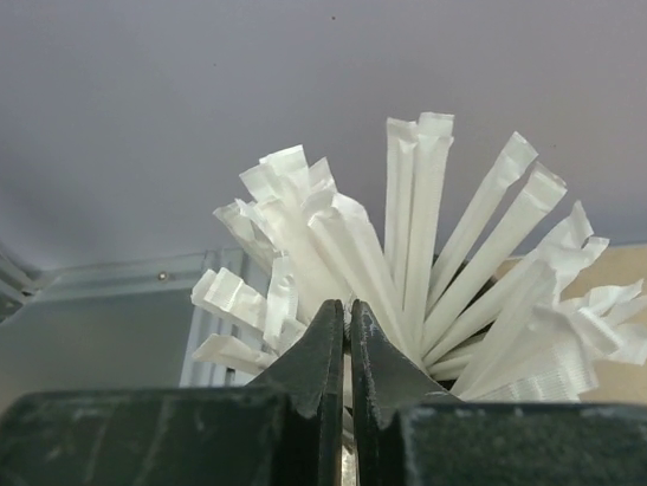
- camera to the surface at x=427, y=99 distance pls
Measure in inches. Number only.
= 12
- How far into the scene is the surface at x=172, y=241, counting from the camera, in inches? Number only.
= 18
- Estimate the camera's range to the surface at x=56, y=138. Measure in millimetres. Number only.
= 364
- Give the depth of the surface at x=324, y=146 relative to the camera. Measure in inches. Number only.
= 14
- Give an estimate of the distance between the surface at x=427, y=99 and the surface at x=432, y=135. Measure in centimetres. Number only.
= 14
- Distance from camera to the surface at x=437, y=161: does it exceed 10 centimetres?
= Yes.
